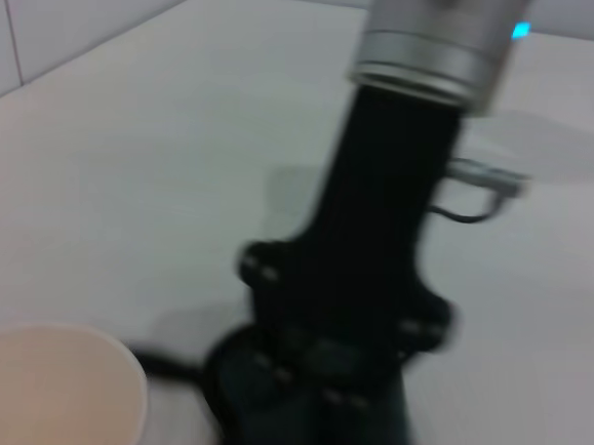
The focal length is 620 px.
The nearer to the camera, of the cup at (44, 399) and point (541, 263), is the cup at (44, 399).
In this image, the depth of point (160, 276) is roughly 36.0 centimeters.
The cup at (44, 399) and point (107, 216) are 20.0 centimeters apart.
